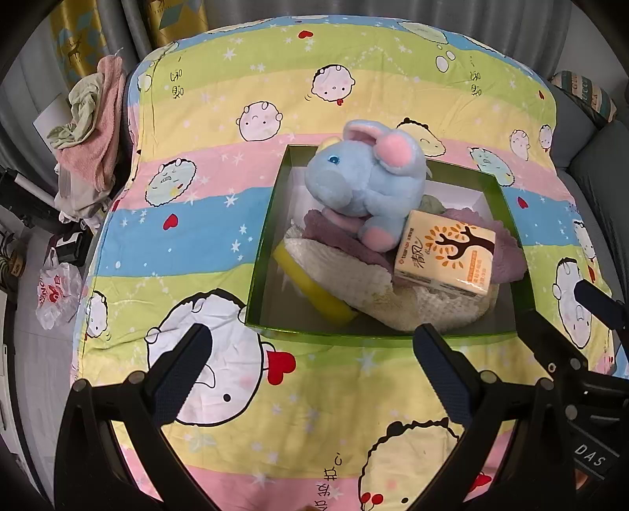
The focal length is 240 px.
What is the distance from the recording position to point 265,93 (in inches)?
12.89

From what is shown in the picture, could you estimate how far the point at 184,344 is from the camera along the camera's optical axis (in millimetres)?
82

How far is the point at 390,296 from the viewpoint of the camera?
0.490 ft

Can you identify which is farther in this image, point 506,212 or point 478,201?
point 478,201

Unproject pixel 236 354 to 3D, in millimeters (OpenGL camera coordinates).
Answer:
(-80, -99, -222)

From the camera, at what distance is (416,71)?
0.309 meters

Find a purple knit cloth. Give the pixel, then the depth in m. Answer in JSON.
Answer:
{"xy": [330, 231], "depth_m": 0.187}

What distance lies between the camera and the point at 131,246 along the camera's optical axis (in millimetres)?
276

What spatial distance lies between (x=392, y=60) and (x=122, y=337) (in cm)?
58.8

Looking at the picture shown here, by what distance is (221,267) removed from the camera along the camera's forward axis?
0.266 meters

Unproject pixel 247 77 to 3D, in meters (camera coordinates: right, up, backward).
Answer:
(-0.113, 0.298, -0.306)

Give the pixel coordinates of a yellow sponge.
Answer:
[315, 291]

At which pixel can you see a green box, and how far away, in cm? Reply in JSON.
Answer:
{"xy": [262, 251], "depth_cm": 19.5}

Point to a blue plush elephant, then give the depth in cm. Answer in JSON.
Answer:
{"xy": [366, 176], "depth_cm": 17.1}

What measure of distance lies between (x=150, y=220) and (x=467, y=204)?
0.466m

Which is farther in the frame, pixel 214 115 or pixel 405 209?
pixel 214 115

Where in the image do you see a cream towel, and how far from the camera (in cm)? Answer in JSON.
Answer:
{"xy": [354, 271], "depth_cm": 16.3}

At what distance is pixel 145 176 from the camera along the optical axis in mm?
341

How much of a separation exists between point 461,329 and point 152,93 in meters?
0.578

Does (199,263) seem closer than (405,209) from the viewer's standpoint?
No

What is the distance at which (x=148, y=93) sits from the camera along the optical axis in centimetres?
28.4

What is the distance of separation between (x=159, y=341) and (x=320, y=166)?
9.81 inches

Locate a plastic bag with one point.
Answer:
[59, 295]
